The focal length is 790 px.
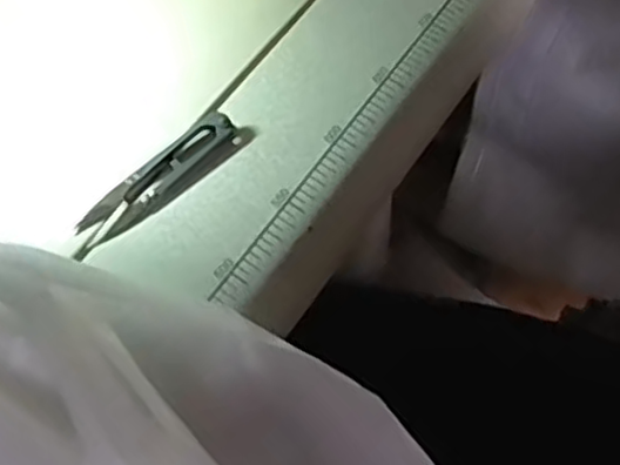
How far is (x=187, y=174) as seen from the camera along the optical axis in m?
0.45

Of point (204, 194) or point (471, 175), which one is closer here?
point (204, 194)

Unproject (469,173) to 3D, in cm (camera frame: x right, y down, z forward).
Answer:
(15.9, -5.9, 77.7)

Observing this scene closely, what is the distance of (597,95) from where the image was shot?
0.69 metres

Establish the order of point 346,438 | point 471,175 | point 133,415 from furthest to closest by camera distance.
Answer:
point 471,175 → point 346,438 → point 133,415

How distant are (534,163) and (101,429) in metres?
0.51

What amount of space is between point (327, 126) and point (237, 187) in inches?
2.51

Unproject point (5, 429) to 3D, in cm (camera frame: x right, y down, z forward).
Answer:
(-13.5, 8.7, 36.7)

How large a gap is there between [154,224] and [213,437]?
4.70 inches

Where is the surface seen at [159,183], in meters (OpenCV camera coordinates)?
(-0.084, -0.028, 0.450)

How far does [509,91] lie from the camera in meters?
0.74

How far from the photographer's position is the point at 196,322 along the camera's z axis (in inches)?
15.80

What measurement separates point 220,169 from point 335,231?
0.248 ft

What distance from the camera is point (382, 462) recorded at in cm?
40.4

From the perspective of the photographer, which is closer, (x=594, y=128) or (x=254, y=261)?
(x=254, y=261)

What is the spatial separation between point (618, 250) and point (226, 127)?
41.7 centimetres

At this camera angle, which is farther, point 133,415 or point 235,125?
point 235,125

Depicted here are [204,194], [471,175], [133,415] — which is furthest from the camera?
[471,175]

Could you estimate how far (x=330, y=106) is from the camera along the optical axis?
0.47m

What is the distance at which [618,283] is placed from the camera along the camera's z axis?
2.350ft

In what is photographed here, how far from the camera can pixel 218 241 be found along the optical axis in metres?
0.43

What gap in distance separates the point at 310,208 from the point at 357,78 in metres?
0.10

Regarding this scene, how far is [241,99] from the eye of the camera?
0.47 meters
